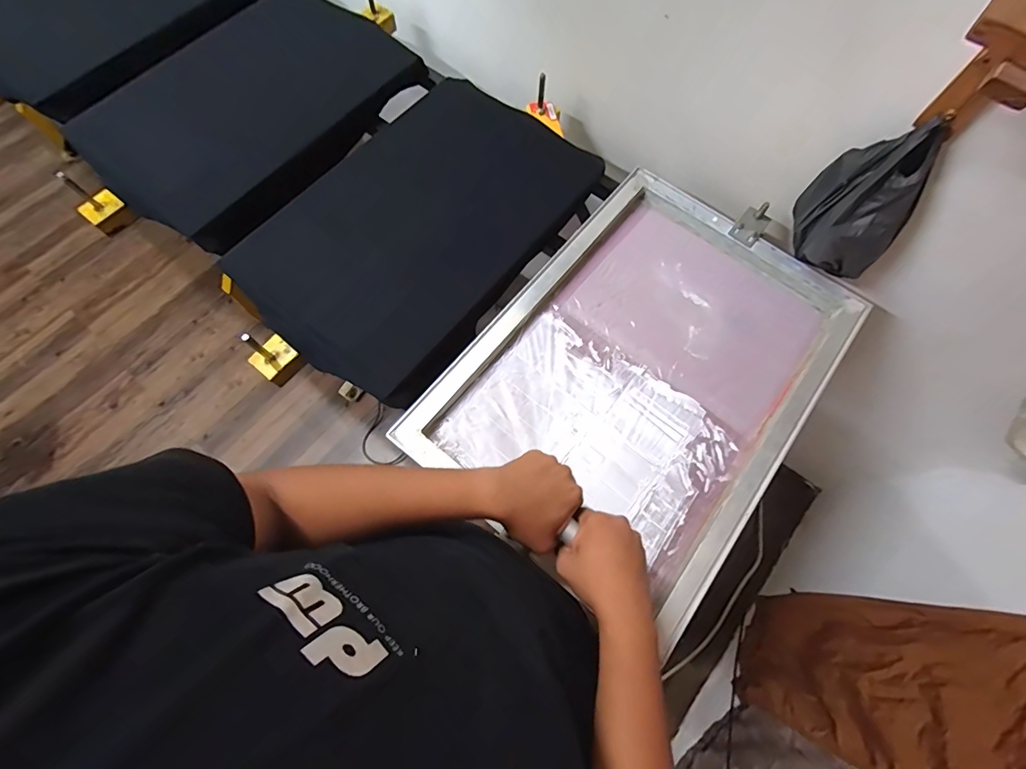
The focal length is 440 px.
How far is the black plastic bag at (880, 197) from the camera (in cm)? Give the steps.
Endpoints: (939, 117), (805, 263)
Real span ≈ 30.1 cm
Apparent span = √((939 − 805)² + (263 − 117)²) = 198 px
Depth = focal length × real span / apparent span = 440 × 30.1 / 198 = 66.9 cm
